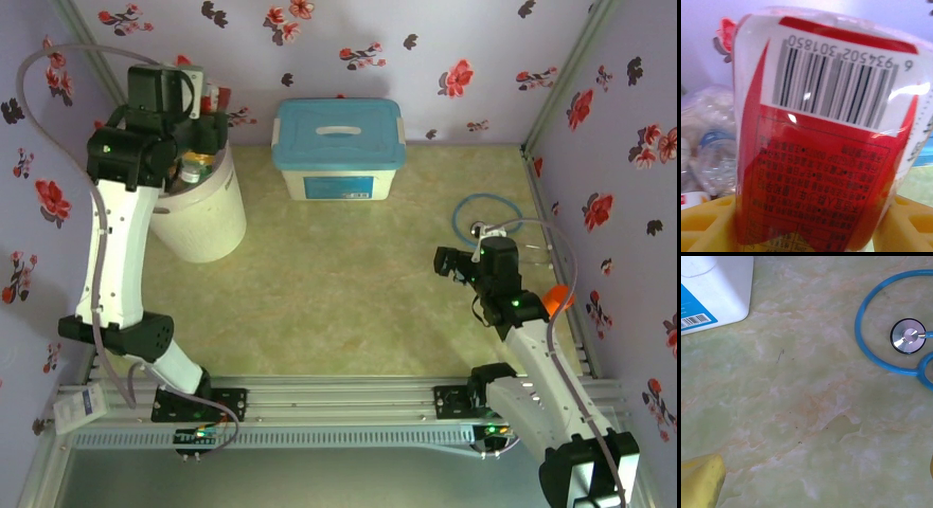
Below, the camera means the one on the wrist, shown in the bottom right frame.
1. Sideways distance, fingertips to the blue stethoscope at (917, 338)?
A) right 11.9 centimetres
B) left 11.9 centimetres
A)
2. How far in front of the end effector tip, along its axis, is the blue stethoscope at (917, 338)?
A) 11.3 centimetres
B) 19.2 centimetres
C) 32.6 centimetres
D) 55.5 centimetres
B)
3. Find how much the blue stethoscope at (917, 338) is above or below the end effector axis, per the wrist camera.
Up 1.1 centimetres.
